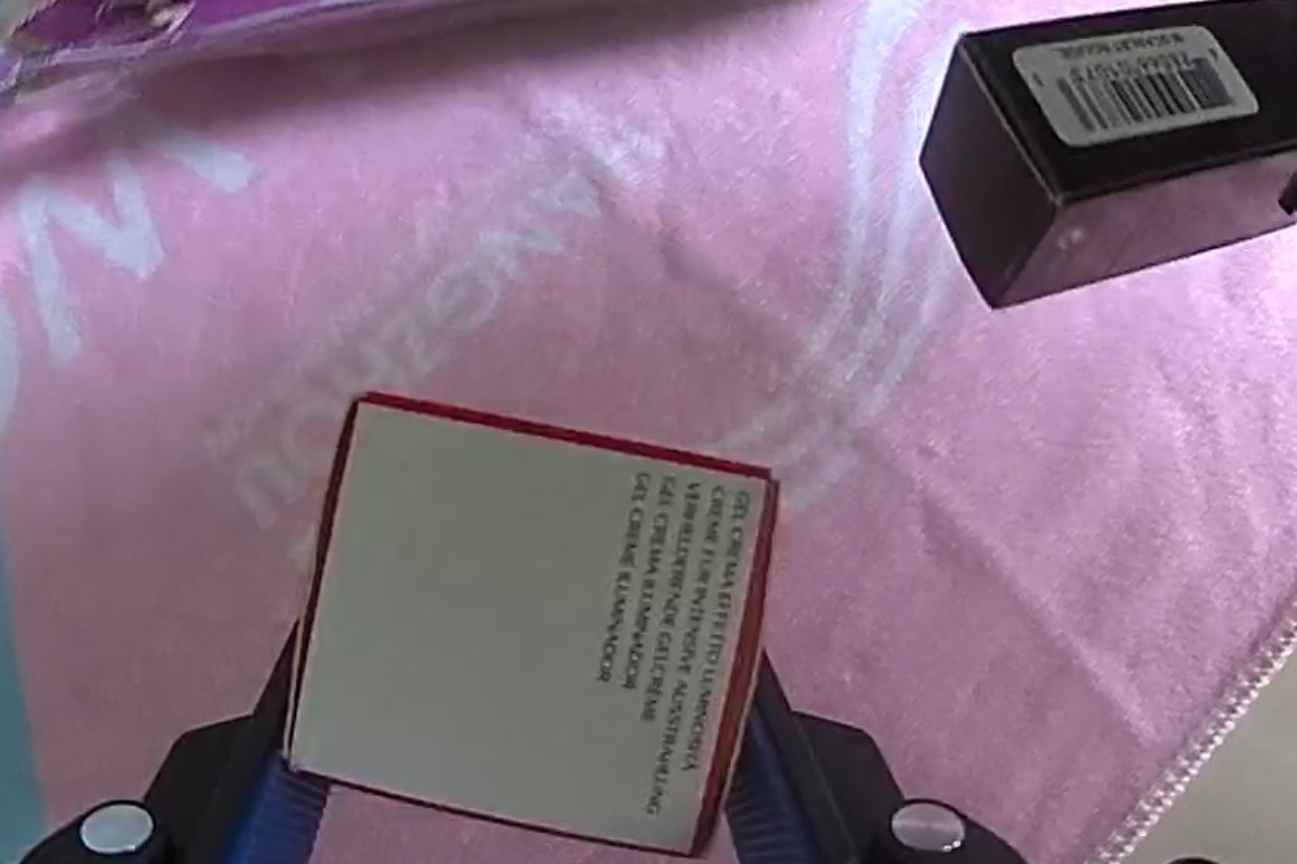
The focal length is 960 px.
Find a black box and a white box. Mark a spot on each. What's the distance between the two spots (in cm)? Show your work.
Black box: at (1136, 138), depth ≈ 8.6 cm
White box: at (532, 621), depth ≈ 8.8 cm
Offset in the image plane ≈ 8.2 cm
Depth offset = 8.8 − 8.6 = 0.2 cm
Straight-line distance = √(offset in the image plane² + depth offset²) = √(8.2² + 0.2²) = 8.2 cm
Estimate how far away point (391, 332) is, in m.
0.168
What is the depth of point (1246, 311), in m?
0.142
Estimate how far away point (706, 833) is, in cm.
8.4
